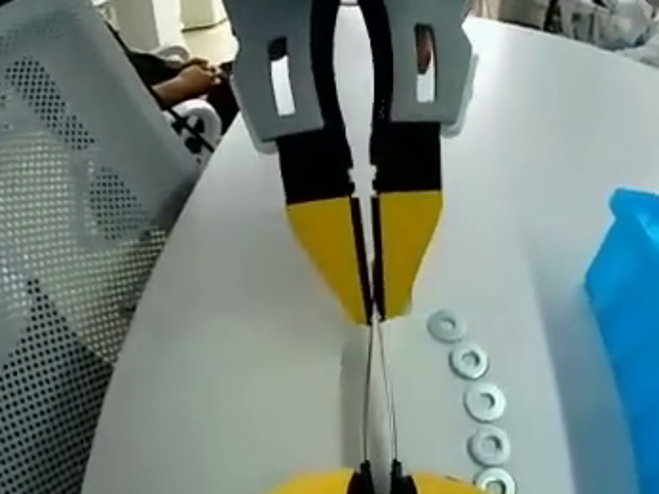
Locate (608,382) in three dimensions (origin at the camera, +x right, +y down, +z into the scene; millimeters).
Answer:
(116, 55, 132)

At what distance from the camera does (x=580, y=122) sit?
31.0 centimetres

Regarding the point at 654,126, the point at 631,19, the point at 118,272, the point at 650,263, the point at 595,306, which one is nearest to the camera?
the point at 650,263

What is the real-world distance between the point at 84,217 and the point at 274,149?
12.5 cm

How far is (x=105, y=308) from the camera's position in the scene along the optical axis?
18.0cm

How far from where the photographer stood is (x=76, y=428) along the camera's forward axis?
0.142 meters

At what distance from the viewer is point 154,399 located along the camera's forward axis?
138mm

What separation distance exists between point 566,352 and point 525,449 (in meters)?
0.050

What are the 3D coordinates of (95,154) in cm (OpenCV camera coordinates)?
(-12.8, -5.3, 19.0)

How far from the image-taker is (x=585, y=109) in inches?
13.22

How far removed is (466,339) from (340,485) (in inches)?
3.40

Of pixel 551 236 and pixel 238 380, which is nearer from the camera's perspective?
pixel 238 380

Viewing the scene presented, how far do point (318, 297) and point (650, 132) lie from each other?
15.87 inches

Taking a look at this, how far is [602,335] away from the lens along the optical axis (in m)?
0.148

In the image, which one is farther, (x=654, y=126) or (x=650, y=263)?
(x=654, y=126)

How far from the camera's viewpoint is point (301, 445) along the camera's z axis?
0.410ft

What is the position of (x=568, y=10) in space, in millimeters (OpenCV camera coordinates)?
(1229, -1358, 1641)

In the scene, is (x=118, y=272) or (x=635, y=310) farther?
(x=118, y=272)

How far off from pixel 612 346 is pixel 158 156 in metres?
0.261

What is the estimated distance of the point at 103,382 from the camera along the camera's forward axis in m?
0.162

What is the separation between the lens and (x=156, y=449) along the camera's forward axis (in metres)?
0.123

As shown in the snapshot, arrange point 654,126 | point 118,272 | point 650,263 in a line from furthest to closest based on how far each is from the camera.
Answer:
point 654,126 → point 118,272 → point 650,263

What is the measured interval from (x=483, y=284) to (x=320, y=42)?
0.124 meters
